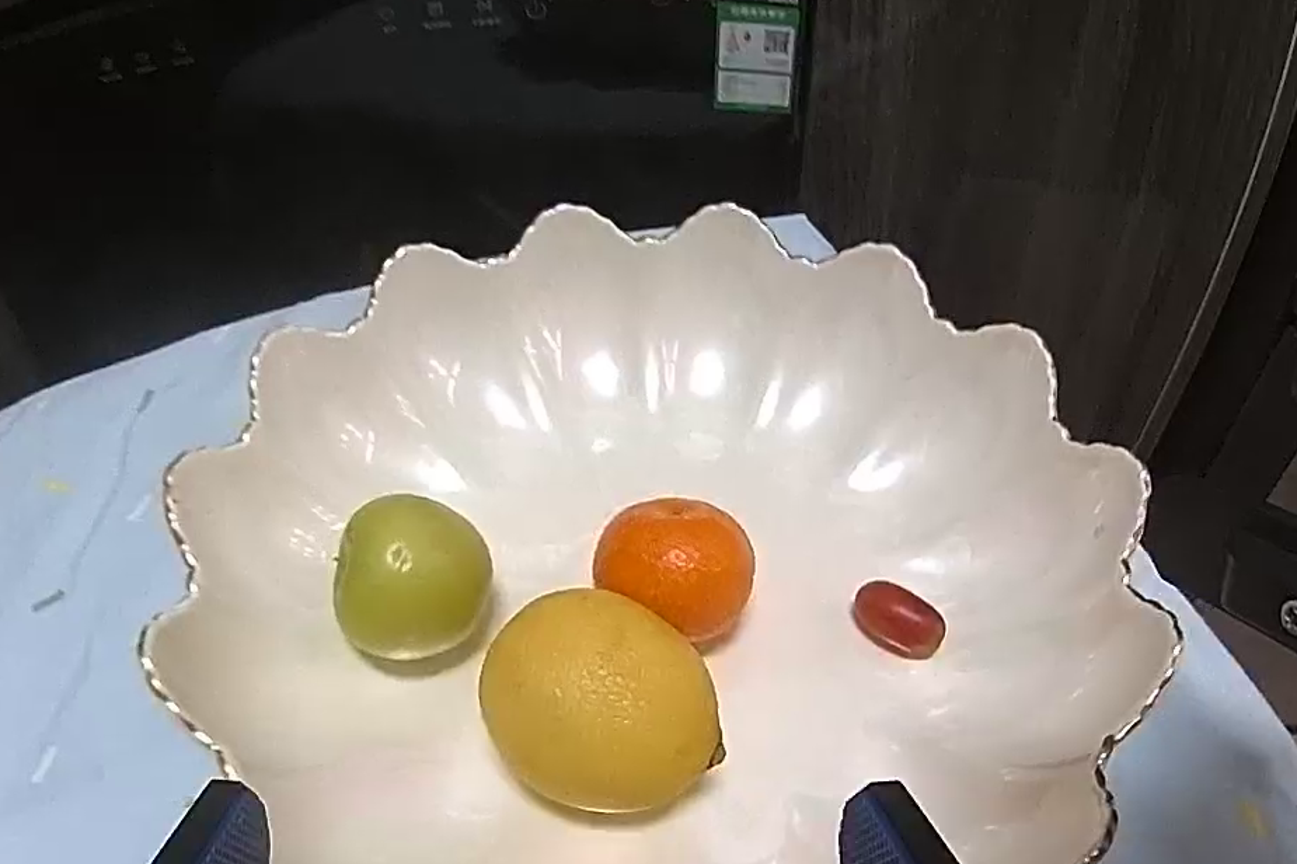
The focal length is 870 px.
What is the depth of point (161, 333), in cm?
59.9
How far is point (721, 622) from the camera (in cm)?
24.4
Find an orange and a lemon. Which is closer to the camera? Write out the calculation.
Orange: pixel (676, 554), depth ≈ 23.7 cm
Lemon: pixel (599, 700), depth ≈ 19.7 cm
Compare the depths: 19.7 < 23.7
Closer to the camera: lemon
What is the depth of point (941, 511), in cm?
27.3
